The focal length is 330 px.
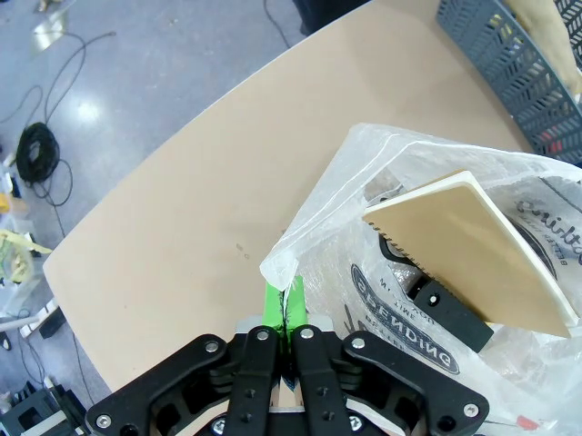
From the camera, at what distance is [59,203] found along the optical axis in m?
1.454

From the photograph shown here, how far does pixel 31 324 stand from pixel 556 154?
7.625 ft

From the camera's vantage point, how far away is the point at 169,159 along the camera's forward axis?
39.9cm

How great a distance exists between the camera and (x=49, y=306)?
1.440 metres

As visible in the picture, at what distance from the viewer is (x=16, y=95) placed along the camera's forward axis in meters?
1.535

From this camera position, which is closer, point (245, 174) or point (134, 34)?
point (245, 174)

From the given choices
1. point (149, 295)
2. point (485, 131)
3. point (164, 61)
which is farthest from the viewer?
point (164, 61)

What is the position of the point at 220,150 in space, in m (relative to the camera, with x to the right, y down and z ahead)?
(-0.084, -0.087, 0.390)

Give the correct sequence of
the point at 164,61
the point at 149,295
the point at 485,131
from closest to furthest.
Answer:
the point at 485,131 < the point at 149,295 < the point at 164,61

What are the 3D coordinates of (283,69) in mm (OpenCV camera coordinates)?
(-8, -188, 378)

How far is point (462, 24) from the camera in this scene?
0.988 feet

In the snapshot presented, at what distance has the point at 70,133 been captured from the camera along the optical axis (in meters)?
1.445

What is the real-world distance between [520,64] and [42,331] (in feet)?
7.220

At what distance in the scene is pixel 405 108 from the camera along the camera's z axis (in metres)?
0.360

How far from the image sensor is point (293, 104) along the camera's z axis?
37.7 centimetres

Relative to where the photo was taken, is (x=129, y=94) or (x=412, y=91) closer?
(x=412, y=91)

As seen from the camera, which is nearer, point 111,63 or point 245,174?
point 245,174

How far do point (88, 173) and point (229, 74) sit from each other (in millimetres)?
846

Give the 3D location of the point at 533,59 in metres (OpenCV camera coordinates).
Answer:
(0.235, -0.157, 0.228)

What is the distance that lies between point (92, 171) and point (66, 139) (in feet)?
0.957

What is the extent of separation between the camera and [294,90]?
377 millimetres

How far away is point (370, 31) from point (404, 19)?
0.052 meters

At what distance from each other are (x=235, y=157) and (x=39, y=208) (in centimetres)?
173.1
